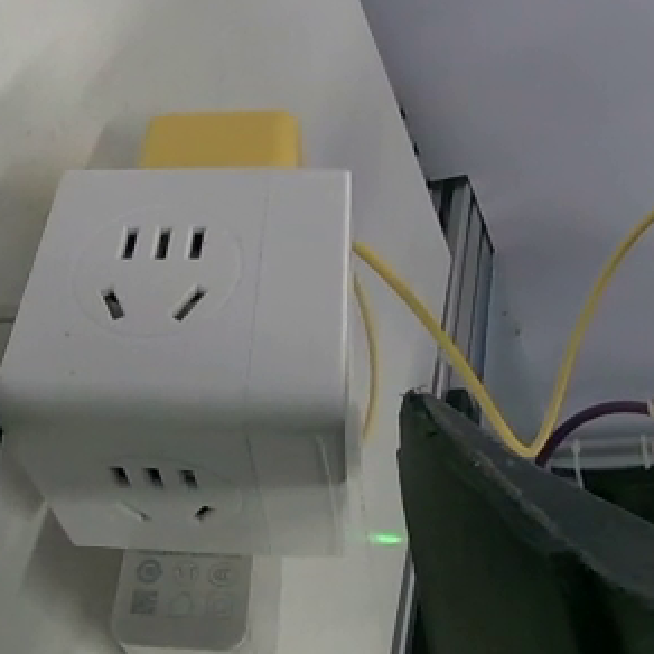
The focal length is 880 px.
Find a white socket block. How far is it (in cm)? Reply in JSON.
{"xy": [173, 384], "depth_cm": 14.0}
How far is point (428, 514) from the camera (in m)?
0.126
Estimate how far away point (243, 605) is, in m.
0.178
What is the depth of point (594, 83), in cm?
56.1
